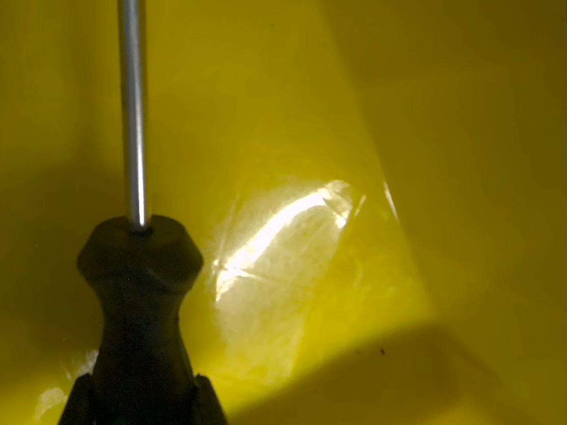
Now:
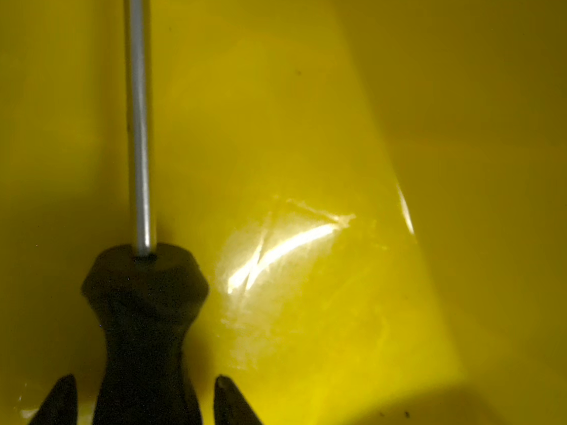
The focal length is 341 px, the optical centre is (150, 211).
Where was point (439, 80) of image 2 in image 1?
[390, 21]
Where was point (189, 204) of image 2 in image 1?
[173, 155]
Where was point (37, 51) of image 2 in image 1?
[30, 14]
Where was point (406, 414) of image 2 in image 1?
[381, 351]
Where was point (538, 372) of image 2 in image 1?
[491, 293]
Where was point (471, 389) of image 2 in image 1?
[441, 326]
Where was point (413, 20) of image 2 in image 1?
out of view
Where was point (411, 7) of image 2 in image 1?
out of view
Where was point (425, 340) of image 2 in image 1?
[397, 280]
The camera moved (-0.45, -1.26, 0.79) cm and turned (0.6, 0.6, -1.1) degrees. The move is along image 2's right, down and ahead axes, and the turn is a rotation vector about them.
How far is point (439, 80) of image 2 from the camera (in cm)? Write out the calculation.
In image 1: (390, 21)
Lens distortion: small, but non-square pixels can throw off triangulation
Depth by eye: about 6.6 cm
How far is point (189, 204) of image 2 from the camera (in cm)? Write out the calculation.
In image 1: (173, 155)
Lens distortion: small
Corrected for the turn = (173, 155) rotated by (-0.6, -0.6, 1.1) degrees = (170, 159)
Shift in y = 159 - 204 = -45 px
Pixels from centre = 159 - 211 = -52 px
Depth = (focal length * move down - pixels from centre * move ahead) / shift = (341 * (-1.26) - (-52) * 0.79) / (-45) = (-429.66 - (-41.08)) / (-45) = -388.58 / (-45) = 8.6 cm
